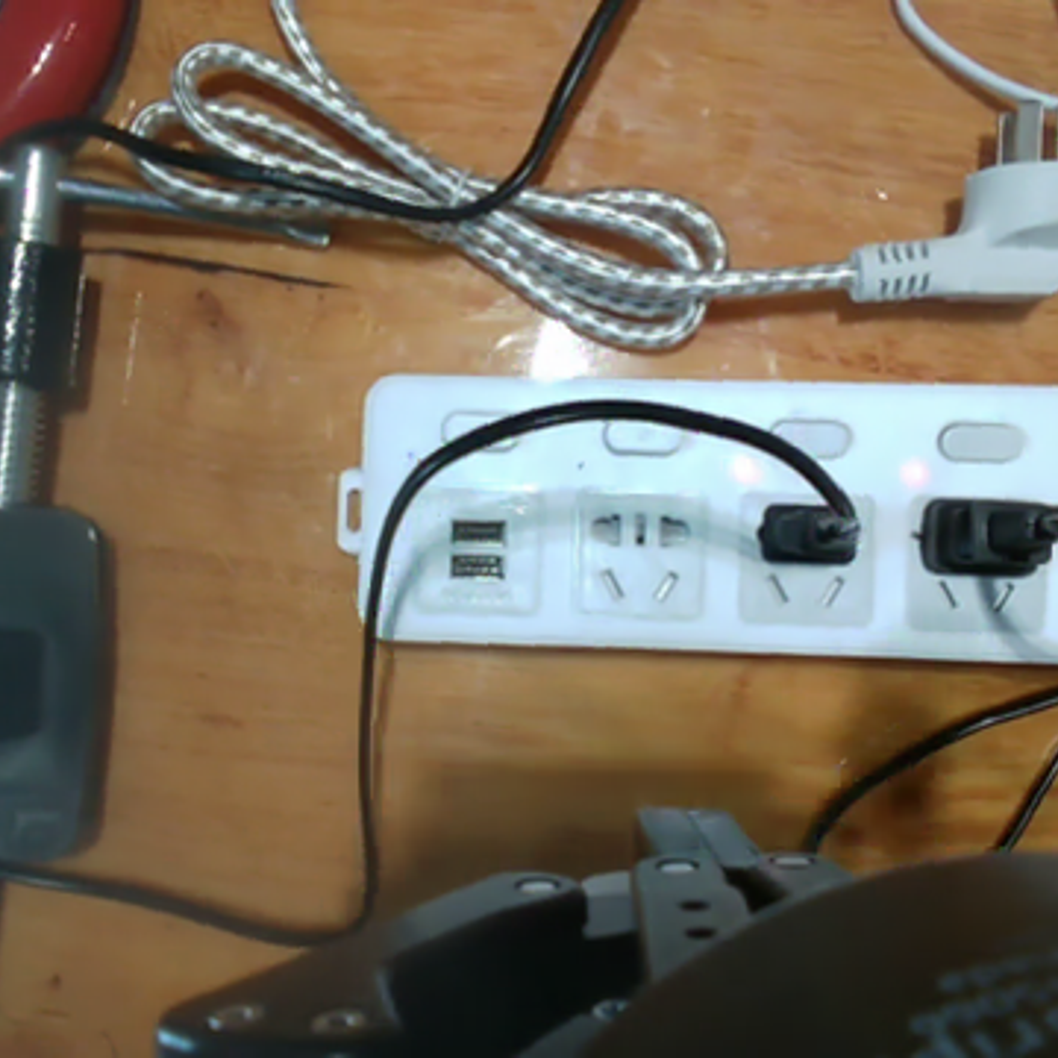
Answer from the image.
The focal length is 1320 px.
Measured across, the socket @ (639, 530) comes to 3cm.
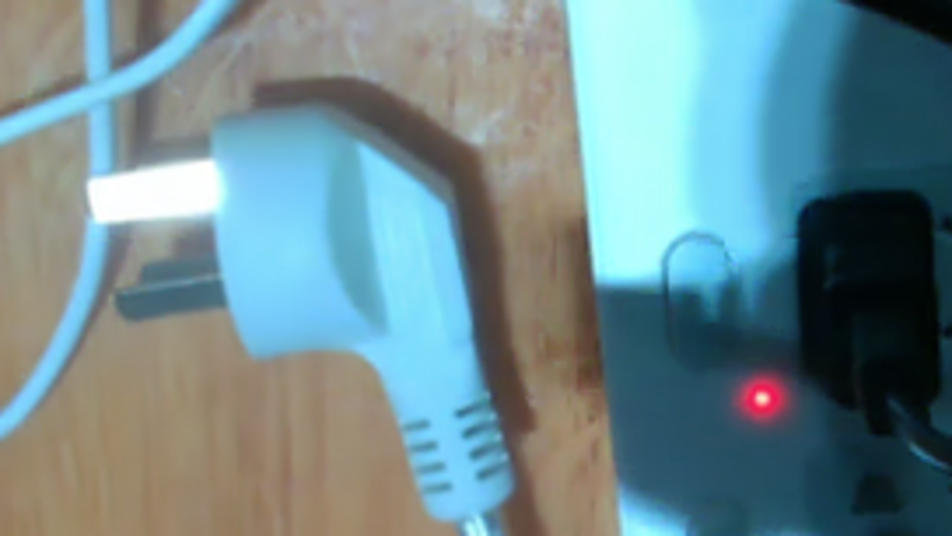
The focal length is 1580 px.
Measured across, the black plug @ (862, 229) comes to 2cm.
